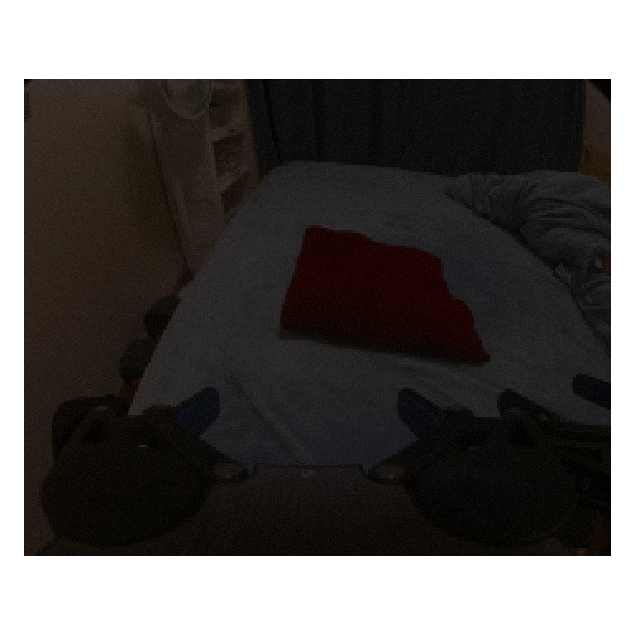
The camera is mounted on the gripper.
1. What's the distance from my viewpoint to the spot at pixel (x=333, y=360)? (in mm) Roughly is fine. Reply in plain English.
The camera depth at the spot at pixel (x=333, y=360) is 405mm.
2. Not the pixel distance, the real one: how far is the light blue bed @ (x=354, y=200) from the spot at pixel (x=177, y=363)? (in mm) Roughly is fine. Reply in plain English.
The Euclidean distance from the light blue bed @ (x=354, y=200) to the spot at pixel (x=177, y=363) measures 812mm.
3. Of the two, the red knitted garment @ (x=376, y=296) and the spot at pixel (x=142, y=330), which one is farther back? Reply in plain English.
In this photo, of the red knitted garment @ (x=376, y=296) and the spot at pixel (x=142, y=330), the more distant one is the spot at pixel (x=142, y=330).
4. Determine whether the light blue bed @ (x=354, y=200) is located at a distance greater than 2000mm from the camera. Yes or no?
No.
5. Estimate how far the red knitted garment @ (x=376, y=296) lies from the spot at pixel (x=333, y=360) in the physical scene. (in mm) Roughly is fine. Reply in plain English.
distance from the spot at pixel (x=333, y=360) to the red knitted garment @ (x=376, y=296) is roughly 123mm
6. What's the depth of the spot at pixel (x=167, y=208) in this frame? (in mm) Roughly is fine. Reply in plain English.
The spot at pixel (x=167, y=208) is at a depth of 1041mm.
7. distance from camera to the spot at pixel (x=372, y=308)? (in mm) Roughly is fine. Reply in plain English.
The spot at pixel (x=372, y=308) has a depth from the camera of 410mm.
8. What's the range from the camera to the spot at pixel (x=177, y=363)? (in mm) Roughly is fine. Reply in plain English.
The depth of the spot at pixel (x=177, y=363) is 399mm.
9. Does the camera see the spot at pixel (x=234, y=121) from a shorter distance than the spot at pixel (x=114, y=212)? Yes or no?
No.
